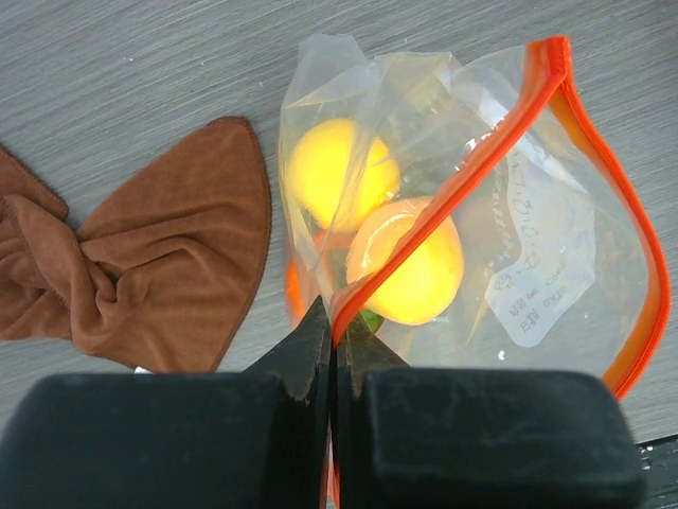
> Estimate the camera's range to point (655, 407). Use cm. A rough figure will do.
37 centimetres
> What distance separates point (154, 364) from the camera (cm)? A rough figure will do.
40 centimetres
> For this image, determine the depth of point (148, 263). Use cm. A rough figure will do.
38 centimetres
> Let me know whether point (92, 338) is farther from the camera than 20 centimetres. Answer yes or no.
yes
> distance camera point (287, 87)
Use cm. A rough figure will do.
36 centimetres
